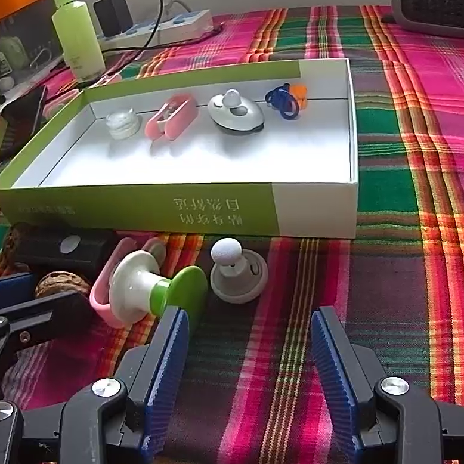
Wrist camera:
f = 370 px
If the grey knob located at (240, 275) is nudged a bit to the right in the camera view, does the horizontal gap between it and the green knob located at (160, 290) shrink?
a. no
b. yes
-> a
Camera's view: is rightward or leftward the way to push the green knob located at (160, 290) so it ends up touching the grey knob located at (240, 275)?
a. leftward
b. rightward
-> b
